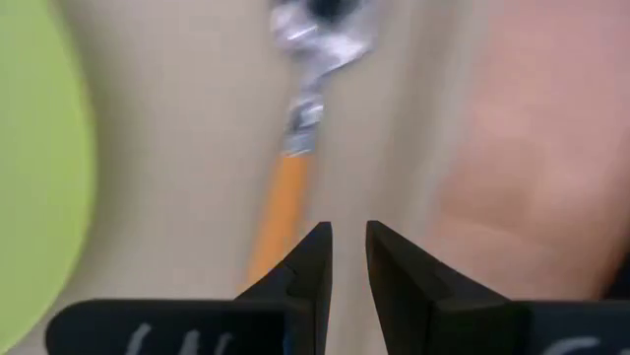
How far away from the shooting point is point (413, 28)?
0.138 meters

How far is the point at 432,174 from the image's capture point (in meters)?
0.151

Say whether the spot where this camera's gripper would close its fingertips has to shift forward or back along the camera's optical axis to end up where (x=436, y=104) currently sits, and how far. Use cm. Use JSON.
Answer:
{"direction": "forward", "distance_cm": 3.6}

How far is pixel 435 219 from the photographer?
0.508 ft

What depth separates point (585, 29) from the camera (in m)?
0.141

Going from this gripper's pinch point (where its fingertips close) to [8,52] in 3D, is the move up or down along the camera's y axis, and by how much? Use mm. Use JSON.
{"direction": "up", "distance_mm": 69}

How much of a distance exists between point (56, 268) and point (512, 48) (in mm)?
228

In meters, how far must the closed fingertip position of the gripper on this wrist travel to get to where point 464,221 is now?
0.078

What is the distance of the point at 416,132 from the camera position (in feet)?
0.483

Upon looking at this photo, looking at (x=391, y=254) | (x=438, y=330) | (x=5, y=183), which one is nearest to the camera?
(x=438, y=330)

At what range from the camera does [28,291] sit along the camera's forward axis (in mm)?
142

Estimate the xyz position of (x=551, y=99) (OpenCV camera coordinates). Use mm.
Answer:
(109, -37, 146)

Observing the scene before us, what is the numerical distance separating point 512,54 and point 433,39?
0.122 feet

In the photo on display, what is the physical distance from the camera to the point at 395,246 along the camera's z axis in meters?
0.083

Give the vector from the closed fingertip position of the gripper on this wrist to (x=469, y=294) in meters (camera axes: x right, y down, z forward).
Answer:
(0.018, 0.003, -0.051)

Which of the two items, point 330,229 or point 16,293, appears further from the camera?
point 16,293

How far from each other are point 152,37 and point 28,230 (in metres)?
0.102

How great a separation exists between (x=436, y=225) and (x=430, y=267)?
0.092 m

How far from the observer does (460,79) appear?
0.470ft

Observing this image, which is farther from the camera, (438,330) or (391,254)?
(391,254)

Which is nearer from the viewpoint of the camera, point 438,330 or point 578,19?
point 438,330

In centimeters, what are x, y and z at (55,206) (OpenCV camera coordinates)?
(-11.6, 1.2, 13.9)

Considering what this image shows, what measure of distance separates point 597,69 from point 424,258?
0.142 meters

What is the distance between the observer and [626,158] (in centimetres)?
15.1

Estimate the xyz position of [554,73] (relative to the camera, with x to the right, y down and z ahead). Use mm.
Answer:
(109, -48, 144)

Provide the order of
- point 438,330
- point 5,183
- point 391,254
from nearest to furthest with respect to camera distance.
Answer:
point 438,330
point 391,254
point 5,183
